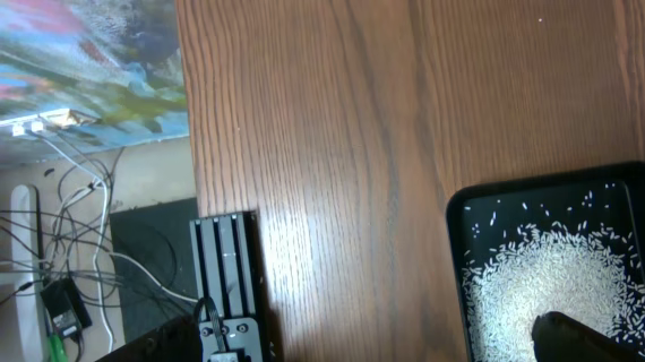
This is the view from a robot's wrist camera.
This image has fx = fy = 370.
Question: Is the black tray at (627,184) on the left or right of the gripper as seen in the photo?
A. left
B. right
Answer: B.

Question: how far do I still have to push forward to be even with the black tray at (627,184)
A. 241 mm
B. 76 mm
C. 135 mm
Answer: A.

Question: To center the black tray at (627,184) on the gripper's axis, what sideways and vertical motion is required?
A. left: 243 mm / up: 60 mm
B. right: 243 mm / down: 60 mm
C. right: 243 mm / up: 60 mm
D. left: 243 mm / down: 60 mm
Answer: B.

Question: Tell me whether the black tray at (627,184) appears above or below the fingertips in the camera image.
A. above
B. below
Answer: A.

